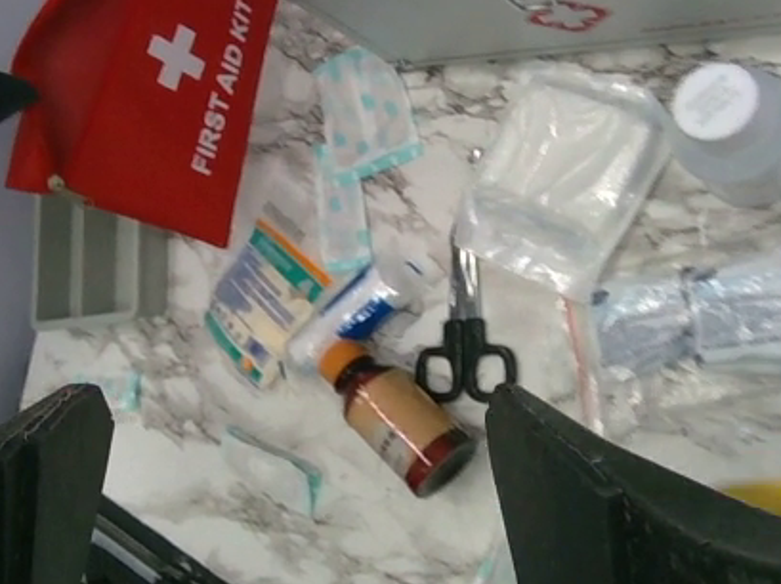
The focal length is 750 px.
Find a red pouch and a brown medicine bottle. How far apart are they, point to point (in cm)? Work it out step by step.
Red pouch: at (140, 52), depth: about 42.6 cm
Brown medicine bottle: at (396, 417), depth: about 40.7 cm
Difference in the image plane: about 25.1 cm
Depth difference = 42.6 - 40.7 = 1.9 cm
Total distance = sqrt(difference in the image plane^2 + depth difference^2) = sqrt(25.1^2 + 1.9^2) = 25.2 cm
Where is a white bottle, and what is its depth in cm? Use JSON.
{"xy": [743, 144], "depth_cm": 27.5}
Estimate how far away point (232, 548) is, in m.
0.529
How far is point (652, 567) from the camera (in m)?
0.074
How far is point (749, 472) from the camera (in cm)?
33.9
